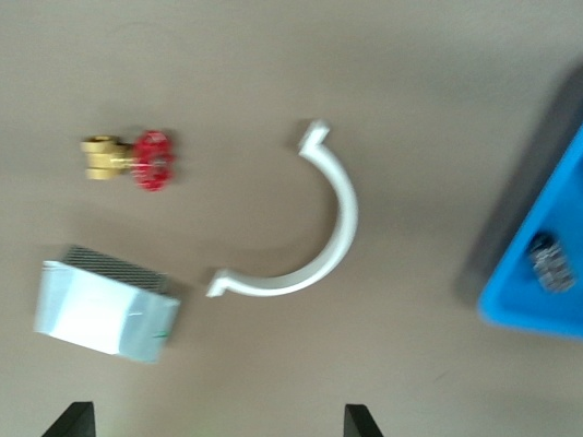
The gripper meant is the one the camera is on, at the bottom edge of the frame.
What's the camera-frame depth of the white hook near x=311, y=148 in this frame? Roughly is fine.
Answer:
0.36 m
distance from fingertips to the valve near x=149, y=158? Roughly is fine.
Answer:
0.25 m
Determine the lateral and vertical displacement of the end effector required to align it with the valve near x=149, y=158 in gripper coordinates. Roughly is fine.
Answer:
Left: 0.07 m, then up: 0.13 m
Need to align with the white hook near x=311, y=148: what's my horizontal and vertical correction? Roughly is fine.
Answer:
Right: 0.07 m, then up: 0.14 m
